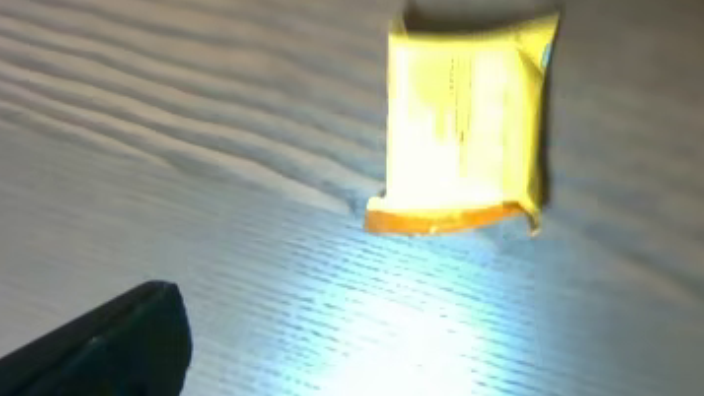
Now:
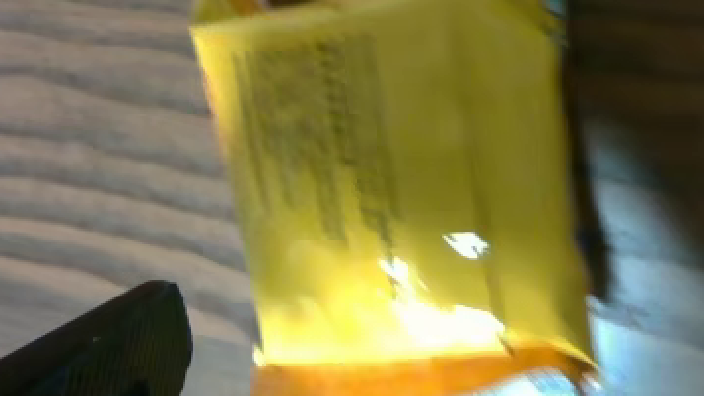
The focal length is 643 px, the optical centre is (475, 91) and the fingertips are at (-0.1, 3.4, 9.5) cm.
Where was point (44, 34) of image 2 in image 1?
[279, 30]
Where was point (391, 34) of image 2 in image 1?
[481, 59]
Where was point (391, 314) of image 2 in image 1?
[457, 182]
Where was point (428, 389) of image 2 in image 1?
[457, 223]
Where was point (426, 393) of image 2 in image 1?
[456, 225]
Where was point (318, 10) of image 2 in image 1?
[453, 42]
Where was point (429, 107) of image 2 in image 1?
[492, 92]
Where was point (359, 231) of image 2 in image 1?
[451, 140]
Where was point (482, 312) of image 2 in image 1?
[496, 186]
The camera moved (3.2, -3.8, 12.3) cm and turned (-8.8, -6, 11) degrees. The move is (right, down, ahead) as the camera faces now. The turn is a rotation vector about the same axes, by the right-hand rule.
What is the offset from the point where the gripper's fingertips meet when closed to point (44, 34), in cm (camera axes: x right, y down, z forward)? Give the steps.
In image 1: (279, 30)
Lens distortion: small
Corrected for the turn = (279, 30) rotated by (8.8, 6, -11) degrees = (329, -36)
Disparity in x = 329 - 44 = 285 px
Pixels from centre = 329 - 475 = -146 px
Depth = (focal length * move right - pixels from centre * move ahead) / disparity = (643 * 3.2 - (-146) * 12.3) / 285 = (2057.6 - (-1795.8)) / 285 = 3853.4 / 285 = 13.5 cm
Right of the camera: about -9.2 cm
Down from the camera: about -1.2 cm
Offset = (right, down, depth) - fingertips = (-9.2, -1.2, 13.5) - (-0.1, 3.4, 9.5) = (-9.1, -4.6, 4.0) cm
Between the fingers? no
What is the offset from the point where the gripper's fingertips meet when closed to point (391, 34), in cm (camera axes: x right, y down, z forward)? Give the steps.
In image 1: (481, 59)
Lens distortion: small
Corrected for the turn = (481, 59) rotated by (8.8, 6, -11) degrees = (533, -49)
Disparity in x = 533 - 391 = 142 px
Pixels from centre = 533 - 475 = 58 px
Depth = (focal length * move right - pixels from centre * move ahead) / disparity = (643 * 3.2 - 58 * 12.3) / 142 = (2057.6 - 713.4) / 142 = 1344.2 / 142 = 9.5 cm
Right of the camera = (x - centre x) * depth / focal length = (391 - 475) * 9.5 / 643 = -1.2 cm
Down from the camera = (y - centre y) * depth / focal length = (34 - 91) * 9.5 / 643 = -0.8 cm
Offset = (right, down, depth) - fingertips = (-1.2, -0.8, 9.5) - (-0.1, 3.4, 9.5) = (-1.1, -4.2, 0.0) cm
Between the fingers? no
